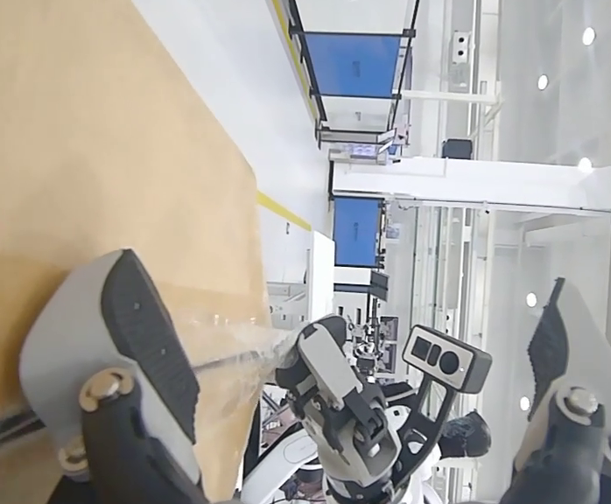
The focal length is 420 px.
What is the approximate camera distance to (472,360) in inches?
12.07

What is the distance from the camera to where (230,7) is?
239.7 centimetres

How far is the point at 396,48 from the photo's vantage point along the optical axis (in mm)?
3842

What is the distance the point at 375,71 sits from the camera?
4.292m

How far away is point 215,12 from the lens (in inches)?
87.82

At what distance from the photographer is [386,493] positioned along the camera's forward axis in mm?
294

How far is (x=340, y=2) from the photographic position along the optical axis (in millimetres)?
3299

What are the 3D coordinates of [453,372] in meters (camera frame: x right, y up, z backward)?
(0.116, -0.094, -0.313)

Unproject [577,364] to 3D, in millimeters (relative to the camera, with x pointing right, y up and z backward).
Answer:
(60, -25, -85)

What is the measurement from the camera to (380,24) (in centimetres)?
351.5

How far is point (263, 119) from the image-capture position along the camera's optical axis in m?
3.295
